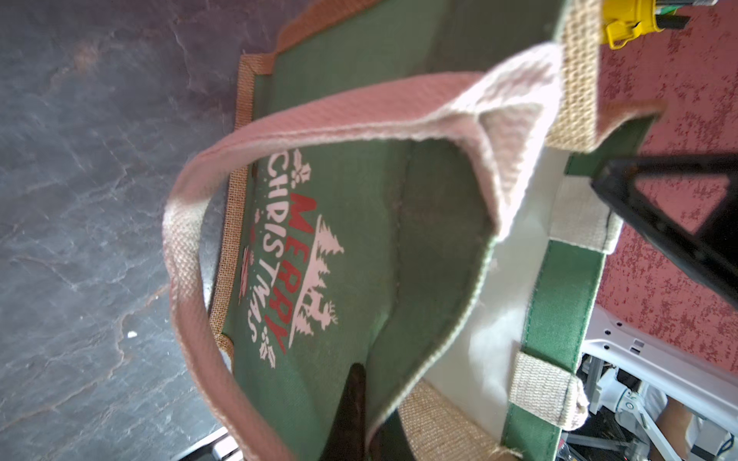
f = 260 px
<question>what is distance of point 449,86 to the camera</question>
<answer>2.1 in</answer>
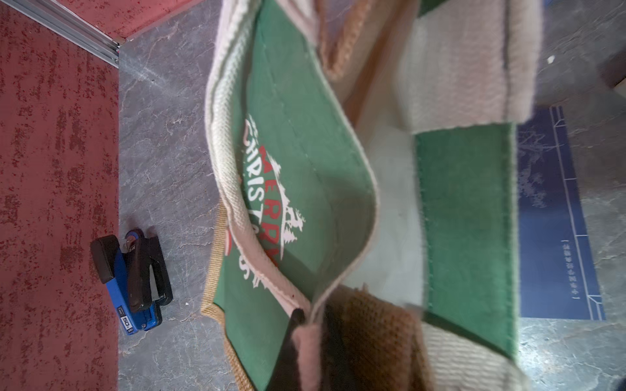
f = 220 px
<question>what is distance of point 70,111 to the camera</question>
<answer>16.5 in</answer>
